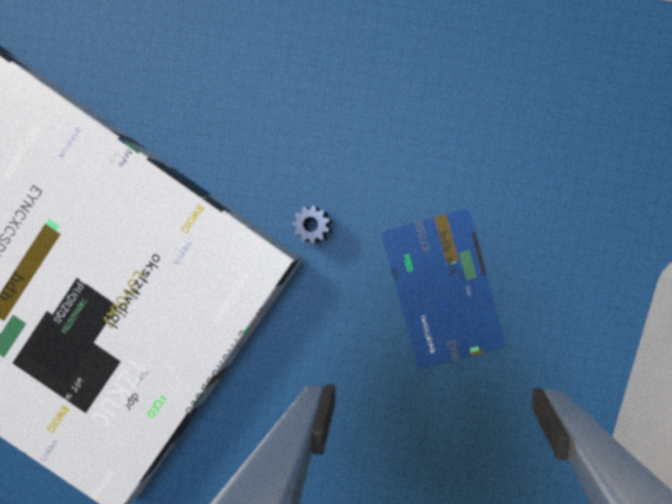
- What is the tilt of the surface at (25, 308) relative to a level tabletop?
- 0 deg
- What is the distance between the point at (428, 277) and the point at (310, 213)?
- 8cm
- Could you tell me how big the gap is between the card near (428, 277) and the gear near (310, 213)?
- 3cm
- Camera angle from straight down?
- 6 deg
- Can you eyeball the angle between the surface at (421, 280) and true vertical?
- 90 deg
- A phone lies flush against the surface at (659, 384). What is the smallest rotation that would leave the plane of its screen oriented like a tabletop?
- 90 deg
